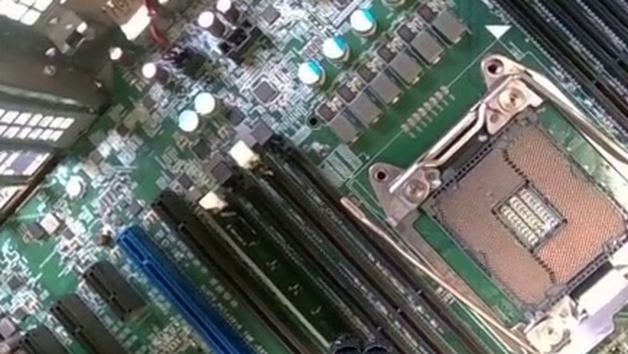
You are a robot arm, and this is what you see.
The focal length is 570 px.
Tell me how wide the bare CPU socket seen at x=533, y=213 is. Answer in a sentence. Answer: It's about 0.058 metres across.
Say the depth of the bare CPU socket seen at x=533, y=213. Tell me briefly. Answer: Close to 0.203 metres.
